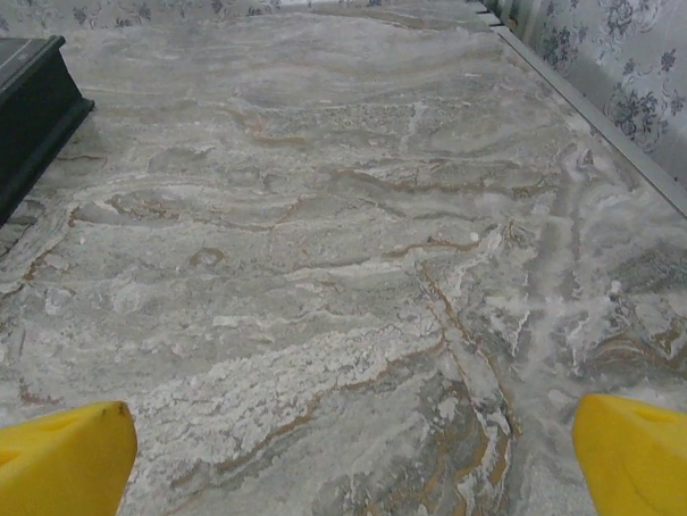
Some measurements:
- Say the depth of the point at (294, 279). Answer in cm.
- 19.3 cm
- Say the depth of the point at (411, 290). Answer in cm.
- 18.8 cm
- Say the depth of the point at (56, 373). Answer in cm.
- 16.4 cm
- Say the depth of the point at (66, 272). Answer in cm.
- 19.5 cm
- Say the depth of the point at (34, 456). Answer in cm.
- 7.0 cm
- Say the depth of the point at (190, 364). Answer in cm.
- 16.7 cm
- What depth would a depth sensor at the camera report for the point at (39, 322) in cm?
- 17.8 cm
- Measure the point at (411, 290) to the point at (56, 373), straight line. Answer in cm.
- 14.0 cm
